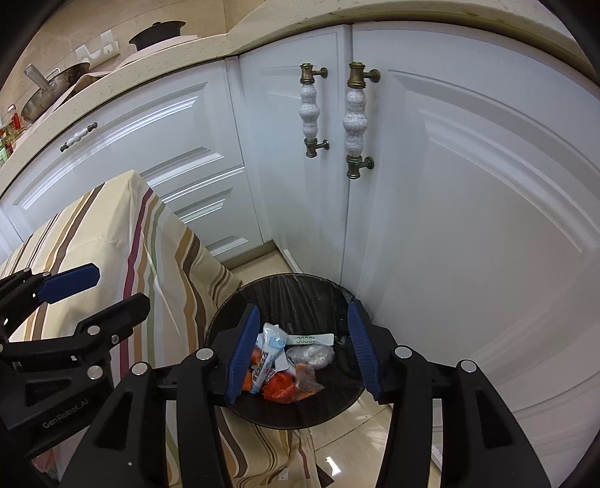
Q1. Which is nearer in depth, the round black-lined trash bin @ x=300, y=417 or the point at x=132, y=398?
A1. The point at x=132, y=398.

Q2. Which is nearer in depth, the point at x=350, y=442 or the point at x=257, y=423?
A2. The point at x=257, y=423.

Q3. Which is nearer in depth, the point at x=228, y=181 or the point at x=195, y=166?
A3. The point at x=195, y=166.

Q4. Which is nearer in depth, the point at x=342, y=326 or the point at x=162, y=264?
A4. The point at x=162, y=264.

Q5. The point at x=195, y=166 is how far from the round black-lined trash bin @ x=300, y=417, in mm? A rough figure will do.
A5. Best guess: 596 mm.

Q6. What's the 3D distance the point at x=350, y=442 to the point at x=342, y=326, in mm? A rough figure will do.
A6. Around 398 mm, point to point.

